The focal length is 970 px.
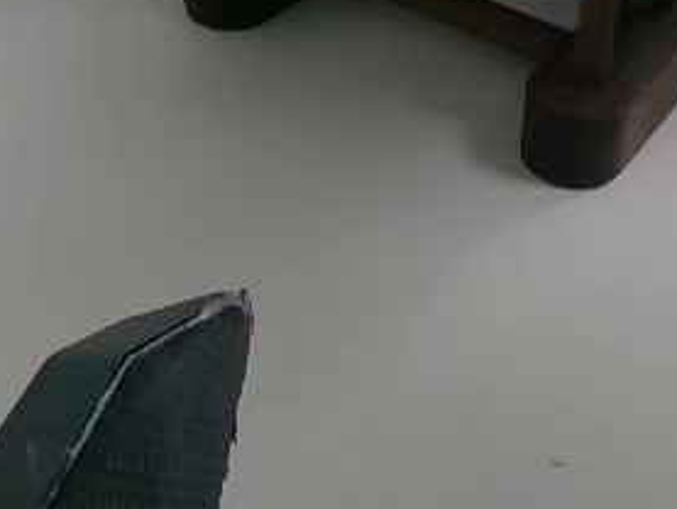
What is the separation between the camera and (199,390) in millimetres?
90

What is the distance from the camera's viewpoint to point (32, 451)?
0.227ft

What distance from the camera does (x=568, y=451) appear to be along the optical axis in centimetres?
15.6

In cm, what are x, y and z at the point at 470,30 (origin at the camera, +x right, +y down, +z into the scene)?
(3.3, -5.6, 23.6)

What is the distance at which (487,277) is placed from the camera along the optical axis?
0.618ft

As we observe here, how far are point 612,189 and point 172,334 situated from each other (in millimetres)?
142

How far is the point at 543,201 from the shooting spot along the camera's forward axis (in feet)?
0.664

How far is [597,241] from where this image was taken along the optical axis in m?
0.194

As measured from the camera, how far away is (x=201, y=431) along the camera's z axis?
0.090 m

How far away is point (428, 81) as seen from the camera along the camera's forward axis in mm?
234

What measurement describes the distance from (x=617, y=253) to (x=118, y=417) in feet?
0.453

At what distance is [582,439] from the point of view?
0.516ft

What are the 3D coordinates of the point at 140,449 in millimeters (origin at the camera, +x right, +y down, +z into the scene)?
(-15, 15, 77)

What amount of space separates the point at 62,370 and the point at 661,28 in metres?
0.175

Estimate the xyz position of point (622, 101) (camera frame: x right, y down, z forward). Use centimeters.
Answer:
(5.9, -3.2, 19.5)
